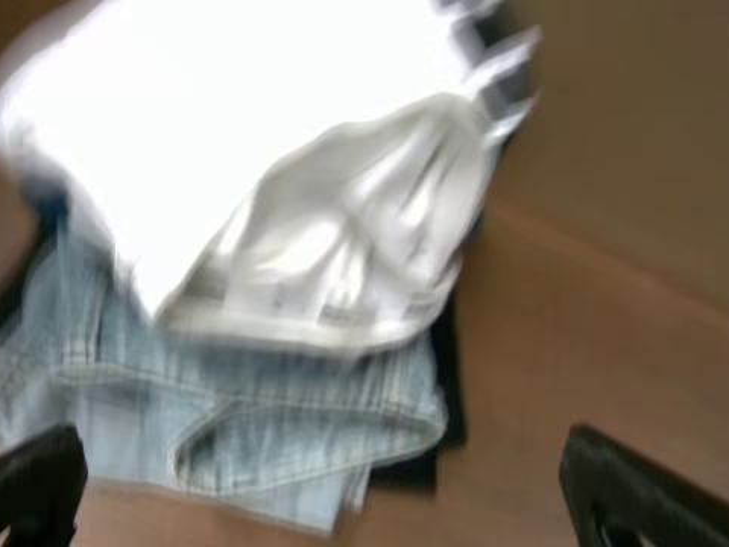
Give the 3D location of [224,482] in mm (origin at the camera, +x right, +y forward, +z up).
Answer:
(-68, 232, -101)

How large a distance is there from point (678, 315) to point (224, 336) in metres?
0.409

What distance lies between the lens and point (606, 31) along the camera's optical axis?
0.298 meters

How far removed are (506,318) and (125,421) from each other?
27.7 cm

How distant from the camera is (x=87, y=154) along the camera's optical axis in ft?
0.650

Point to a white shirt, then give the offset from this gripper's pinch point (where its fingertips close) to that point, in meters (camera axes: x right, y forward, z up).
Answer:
(281, 167), offset (-0.026, 0.109, 0.078)

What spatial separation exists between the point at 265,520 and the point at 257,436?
6.0 cm

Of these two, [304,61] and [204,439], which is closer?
[304,61]

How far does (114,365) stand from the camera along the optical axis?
0.680 feet

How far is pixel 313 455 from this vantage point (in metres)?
0.248

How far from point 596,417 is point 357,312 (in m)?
0.236

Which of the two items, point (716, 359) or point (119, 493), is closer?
point (119, 493)

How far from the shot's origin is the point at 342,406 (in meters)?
0.241

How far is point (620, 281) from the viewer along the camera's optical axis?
1.451 ft

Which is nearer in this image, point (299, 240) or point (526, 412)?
point (299, 240)

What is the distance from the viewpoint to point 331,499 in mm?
248

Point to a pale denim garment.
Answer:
(220, 418)

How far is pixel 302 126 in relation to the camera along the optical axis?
20.7 cm

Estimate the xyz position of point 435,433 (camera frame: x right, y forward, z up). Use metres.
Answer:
(0.036, 0.259, -0.083)
